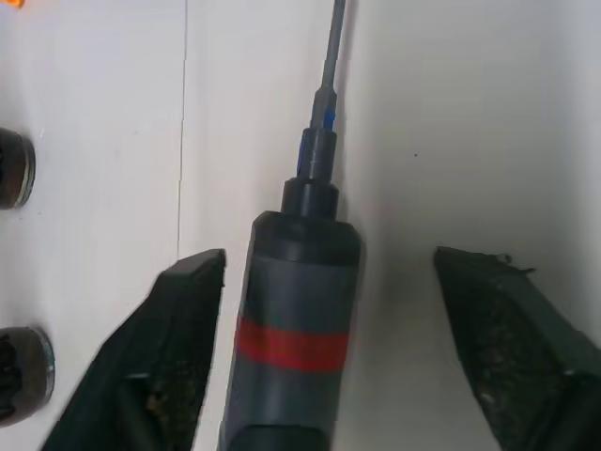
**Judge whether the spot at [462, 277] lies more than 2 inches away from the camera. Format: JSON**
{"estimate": true}

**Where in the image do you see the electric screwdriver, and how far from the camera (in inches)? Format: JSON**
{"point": [292, 330], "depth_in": 3.5}

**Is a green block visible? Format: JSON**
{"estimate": false}

